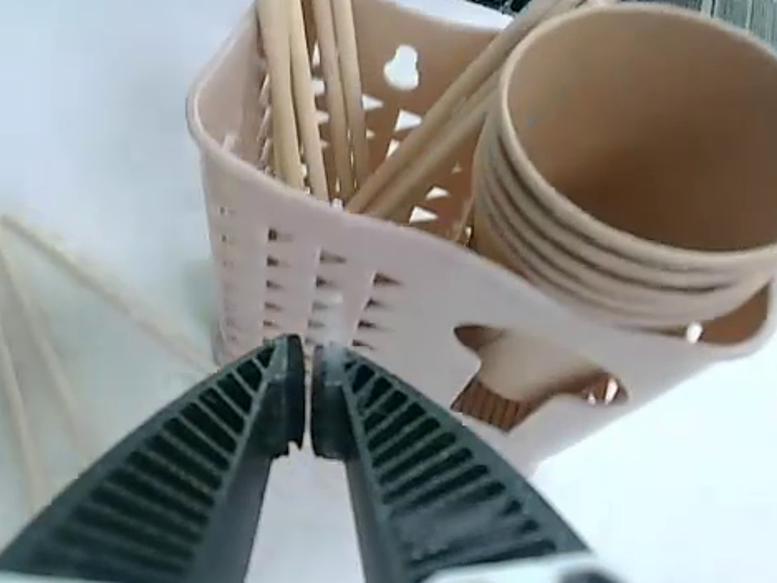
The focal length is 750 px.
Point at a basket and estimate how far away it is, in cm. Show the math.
Location: (322, 274)
Endpoints: (202, 168), (653, 397)
Apparent size = √((653 - 202)² + (397 - 168)²) = 506 px
Actual size ≈ 13.7 cm
Distance = focal length · actual size / apparent size = 750 · 13.7 / 506 = 20.3 cm
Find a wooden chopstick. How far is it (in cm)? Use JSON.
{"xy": [279, 35], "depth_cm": 21.6}
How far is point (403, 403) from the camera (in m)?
0.119
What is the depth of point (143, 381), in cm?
31.4
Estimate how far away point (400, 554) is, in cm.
8.7
